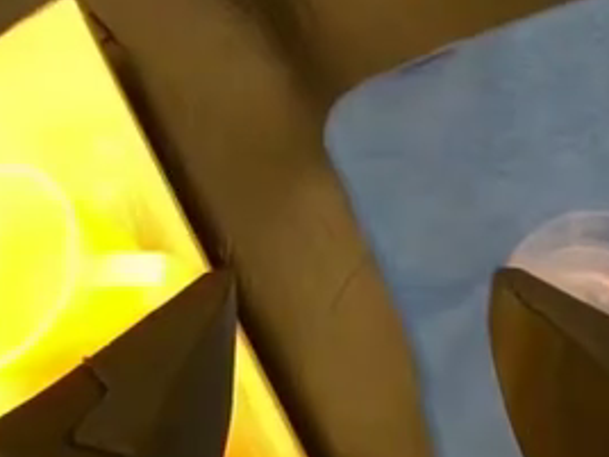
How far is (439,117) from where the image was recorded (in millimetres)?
381

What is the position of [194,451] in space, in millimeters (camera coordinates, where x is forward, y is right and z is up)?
(82, -12, -24)

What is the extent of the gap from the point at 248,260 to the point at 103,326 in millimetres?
116

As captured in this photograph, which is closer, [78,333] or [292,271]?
[78,333]

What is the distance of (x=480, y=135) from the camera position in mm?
374

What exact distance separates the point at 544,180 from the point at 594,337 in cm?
29.3

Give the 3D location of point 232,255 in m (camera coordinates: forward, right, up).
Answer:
(0.395, -0.038, -0.014)

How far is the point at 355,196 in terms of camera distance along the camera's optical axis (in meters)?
0.384

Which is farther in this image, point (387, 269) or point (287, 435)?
point (387, 269)

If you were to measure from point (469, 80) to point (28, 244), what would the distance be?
0.759 ft

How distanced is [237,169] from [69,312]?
157mm

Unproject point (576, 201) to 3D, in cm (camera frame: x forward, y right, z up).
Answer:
(35.4, 13.0, 1.3)

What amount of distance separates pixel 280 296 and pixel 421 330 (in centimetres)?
7.4

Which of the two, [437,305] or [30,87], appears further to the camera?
[30,87]

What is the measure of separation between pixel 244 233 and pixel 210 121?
7.0cm

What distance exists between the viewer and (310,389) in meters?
0.367

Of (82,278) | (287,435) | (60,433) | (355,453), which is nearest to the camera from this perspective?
(60,433)

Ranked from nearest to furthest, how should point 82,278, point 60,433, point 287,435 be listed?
1. point 60,433
2. point 82,278
3. point 287,435

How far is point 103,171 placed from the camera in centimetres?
37.6

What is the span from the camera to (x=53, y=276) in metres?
0.282

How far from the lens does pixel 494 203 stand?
14.32 inches

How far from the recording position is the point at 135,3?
0.452 metres

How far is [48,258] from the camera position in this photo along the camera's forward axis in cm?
28.4
